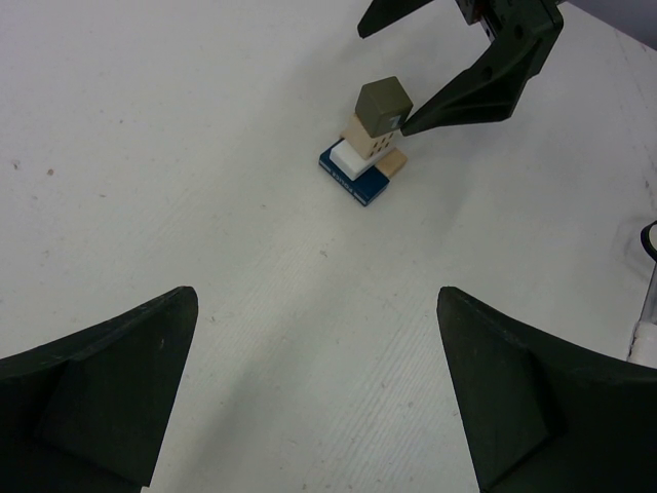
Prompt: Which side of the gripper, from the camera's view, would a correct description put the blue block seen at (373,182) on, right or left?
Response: Right.

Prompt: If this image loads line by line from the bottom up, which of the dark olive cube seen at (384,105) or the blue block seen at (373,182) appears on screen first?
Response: The blue block.

